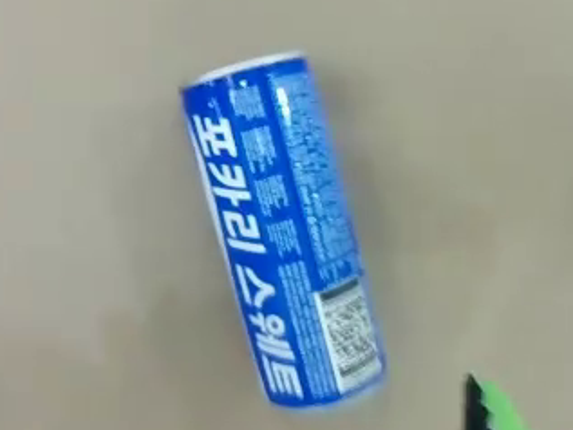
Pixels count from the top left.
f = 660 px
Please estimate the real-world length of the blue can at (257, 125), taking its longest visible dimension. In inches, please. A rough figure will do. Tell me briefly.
The longest side of the blue can at (257, 125) is approximately 5 inches.
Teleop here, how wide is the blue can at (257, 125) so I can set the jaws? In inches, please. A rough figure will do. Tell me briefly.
Width-wise, the blue can at (257, 125) comes in at 2 inches.
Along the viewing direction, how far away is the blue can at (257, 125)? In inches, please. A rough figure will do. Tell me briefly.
The distance between the lens and the blue can at (257, 125) is 9 inches.
